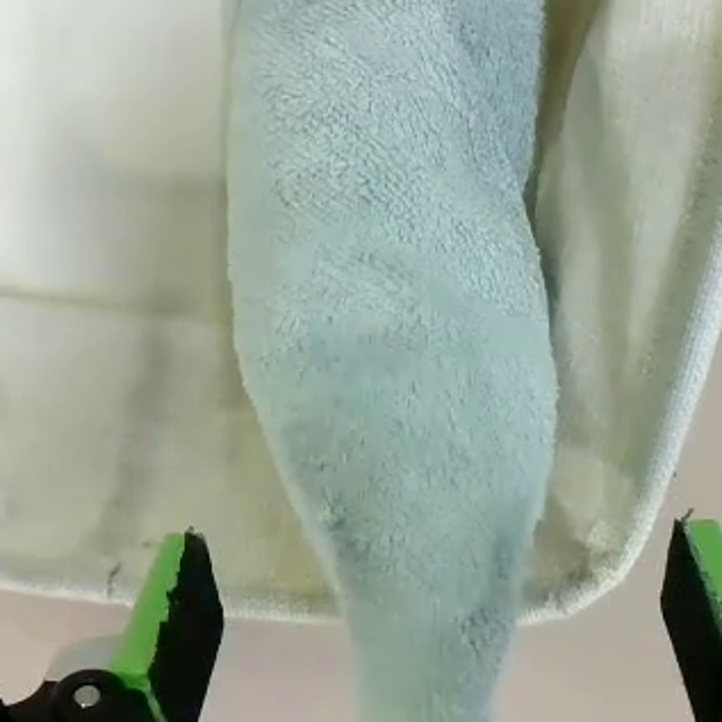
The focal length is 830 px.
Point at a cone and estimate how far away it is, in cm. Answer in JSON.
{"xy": [388, 340], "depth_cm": 15.6}
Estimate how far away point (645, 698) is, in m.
0.481
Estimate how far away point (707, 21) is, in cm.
15.3
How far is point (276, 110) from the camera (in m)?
0.175
